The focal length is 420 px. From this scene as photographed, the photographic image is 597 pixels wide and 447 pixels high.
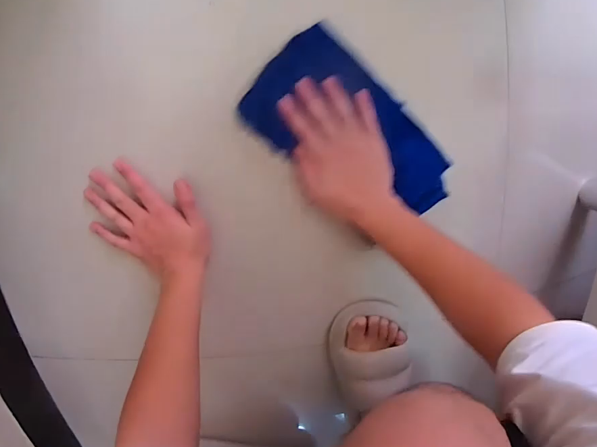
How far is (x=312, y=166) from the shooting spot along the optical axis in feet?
1.668

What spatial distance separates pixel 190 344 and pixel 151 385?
0.071 m

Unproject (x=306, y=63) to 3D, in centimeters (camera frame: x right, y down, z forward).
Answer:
(1.0, -18.7, 46.7)

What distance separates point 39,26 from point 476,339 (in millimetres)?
641

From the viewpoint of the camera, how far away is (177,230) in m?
0.497

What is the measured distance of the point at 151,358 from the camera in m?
0.419

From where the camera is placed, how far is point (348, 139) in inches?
19.31

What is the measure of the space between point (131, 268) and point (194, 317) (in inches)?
5.27

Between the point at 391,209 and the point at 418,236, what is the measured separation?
1.90 inches

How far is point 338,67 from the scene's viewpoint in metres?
0.471

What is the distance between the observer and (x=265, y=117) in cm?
48.6

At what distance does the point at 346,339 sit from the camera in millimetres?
607

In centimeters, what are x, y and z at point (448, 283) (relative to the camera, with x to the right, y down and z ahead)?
(15.8, 6.8, 42.4)

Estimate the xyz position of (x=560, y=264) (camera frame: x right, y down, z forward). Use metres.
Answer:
(0.487, 0.097, 0.672)

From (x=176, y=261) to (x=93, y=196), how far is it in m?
0.144

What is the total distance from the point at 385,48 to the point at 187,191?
0.997 ft

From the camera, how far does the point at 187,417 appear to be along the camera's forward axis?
39.2 centimetres

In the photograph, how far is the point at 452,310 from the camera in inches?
16.66
